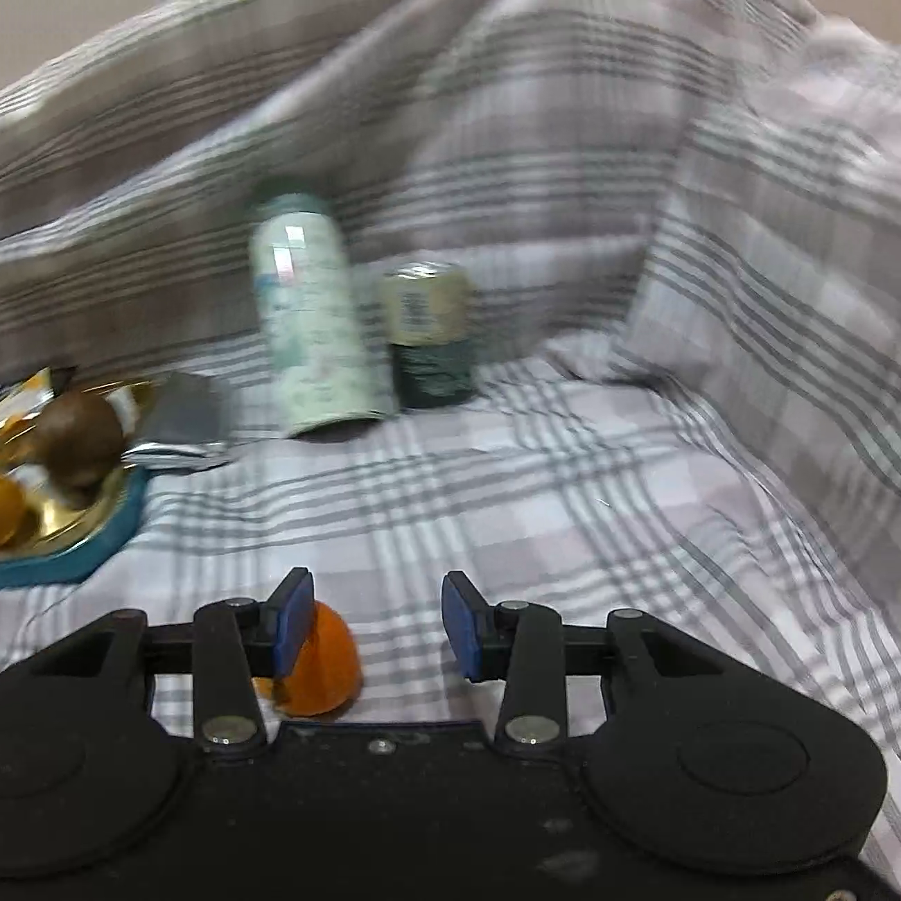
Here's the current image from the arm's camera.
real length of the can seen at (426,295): 99 millimeters
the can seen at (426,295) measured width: 53 millimeters
